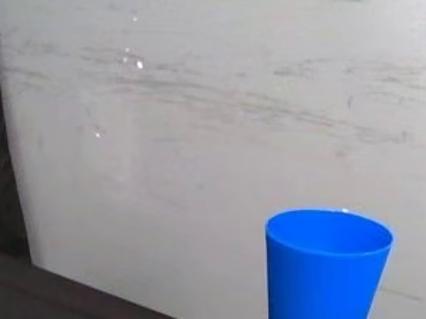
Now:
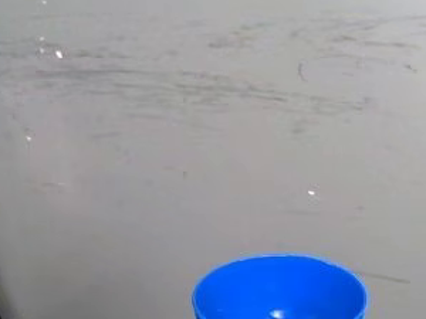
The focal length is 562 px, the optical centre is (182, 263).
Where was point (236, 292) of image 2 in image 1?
[298, 230]
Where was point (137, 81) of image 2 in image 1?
[205, 96]
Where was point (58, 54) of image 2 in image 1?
[139, 65]
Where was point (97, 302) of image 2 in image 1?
[132, 293]
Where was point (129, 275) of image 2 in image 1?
[167, 270]
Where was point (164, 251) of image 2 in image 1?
[203, 251]
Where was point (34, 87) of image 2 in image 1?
[111, 90]
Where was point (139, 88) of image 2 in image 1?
[206, 102]
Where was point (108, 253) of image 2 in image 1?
[151, 247]
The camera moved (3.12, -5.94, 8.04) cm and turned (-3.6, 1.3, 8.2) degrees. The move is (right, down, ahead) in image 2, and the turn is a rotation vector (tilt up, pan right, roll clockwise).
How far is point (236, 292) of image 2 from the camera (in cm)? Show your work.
In image 1: (298, 230)
Lens distortion: small
Corrected for the turn = (298, 230) rotated by (3.6, -1.3, -8.2) degrees = (277, 179)
Disparity in y = 179 - 292 = -113 px
Pixels from centre = 179 - 263 = -84 px
Depth = (focal length * move down - pixels from centre * move ahead) / disparity = (562 * (-5.94) - (-84) * 8.04) / (-113) = (-3338.28 - (-675.36)) / (-113) = -2662.92 / (-113) = 23.6 cm
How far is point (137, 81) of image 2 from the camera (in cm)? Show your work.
In image 1: (205, 96)
Lens distortion: small
Corrected for the turn = (205, 96) rotated by (3.6, -1.3, -8.2) degrees = (166, 56)
Disparity in x = 166 - 137 = 29 px
Pixels from centre = 166 - 182 = -16 px
Depth = (focal length * move right - pixels from centre * move ahead) / disparity = (562 * 3.12 - (-16) * 8.04) / 29 = (1753.44 - (-128.64)) / 29 = 1882.08 / 29 = 64.9 cm
